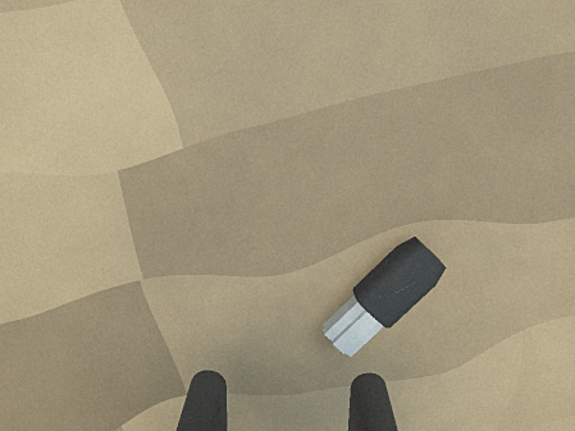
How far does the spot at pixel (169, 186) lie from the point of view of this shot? It's about 17.1 centimeters away.
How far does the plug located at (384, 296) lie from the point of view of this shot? It's about 16.8 centimeters away.
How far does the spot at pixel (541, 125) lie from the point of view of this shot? It's about 16.9 centimeters away.
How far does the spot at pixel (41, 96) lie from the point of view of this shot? It's about 16.4 centimeters away.
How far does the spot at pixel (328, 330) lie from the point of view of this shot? It's about 17.4 centimeters away.
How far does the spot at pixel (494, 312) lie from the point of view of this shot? It's about 18.4 centimeters away.
